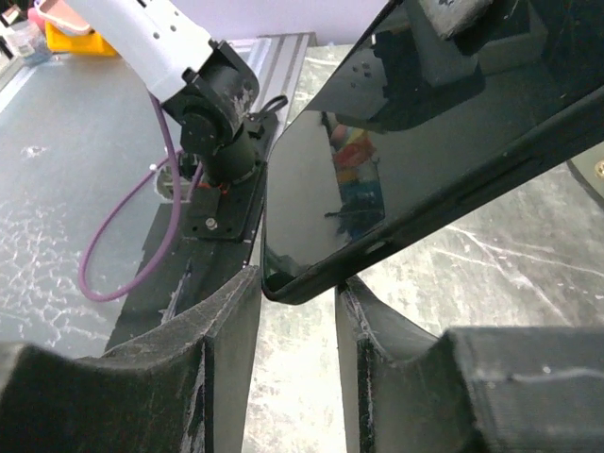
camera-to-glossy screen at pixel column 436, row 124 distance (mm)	105
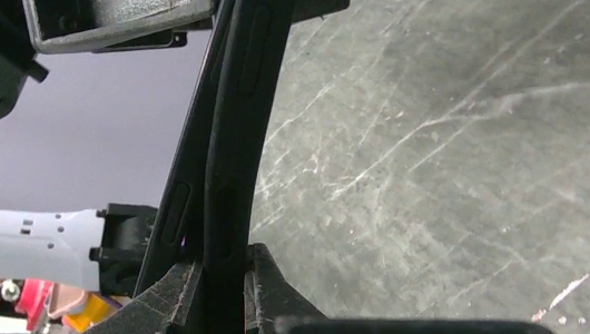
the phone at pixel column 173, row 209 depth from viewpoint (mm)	118
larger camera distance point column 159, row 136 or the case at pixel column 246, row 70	point column 159, row 136
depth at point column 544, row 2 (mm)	328
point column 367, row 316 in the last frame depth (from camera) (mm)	347
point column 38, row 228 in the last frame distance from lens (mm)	408
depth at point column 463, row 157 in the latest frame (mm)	333
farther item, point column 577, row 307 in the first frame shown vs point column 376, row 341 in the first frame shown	point column 577, row 307 in the first frame shown
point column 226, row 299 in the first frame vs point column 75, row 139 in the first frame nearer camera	point column 226, row 299 in the first frame
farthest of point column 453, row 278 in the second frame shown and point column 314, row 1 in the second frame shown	point column 453, row 278 in the second frame shown
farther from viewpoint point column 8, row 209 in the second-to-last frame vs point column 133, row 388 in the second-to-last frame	point column 8, row 209 in the second-to-last frame
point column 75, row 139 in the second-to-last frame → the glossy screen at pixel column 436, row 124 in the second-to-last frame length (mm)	627
